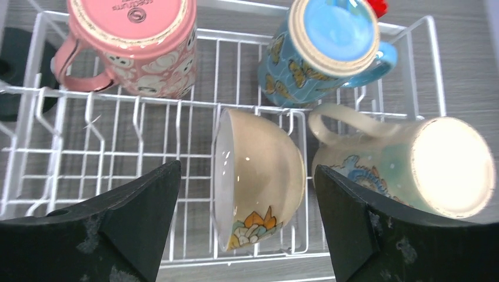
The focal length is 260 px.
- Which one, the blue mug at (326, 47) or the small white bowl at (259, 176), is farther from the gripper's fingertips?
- The blue mug.
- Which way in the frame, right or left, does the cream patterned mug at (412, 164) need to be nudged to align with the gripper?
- Left.
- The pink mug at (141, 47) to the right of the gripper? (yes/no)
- No.
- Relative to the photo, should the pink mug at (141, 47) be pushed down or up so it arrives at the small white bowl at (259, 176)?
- Down.
